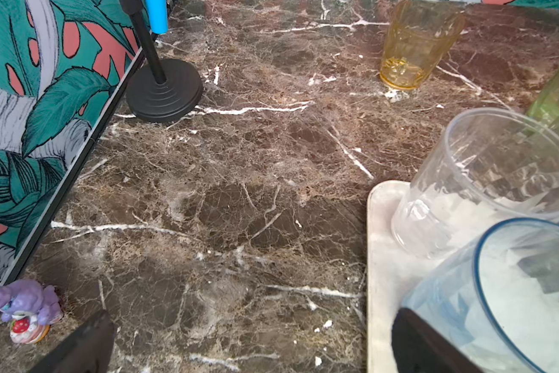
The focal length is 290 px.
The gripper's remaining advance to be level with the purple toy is 11.7 centimeters.
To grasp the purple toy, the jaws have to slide left.
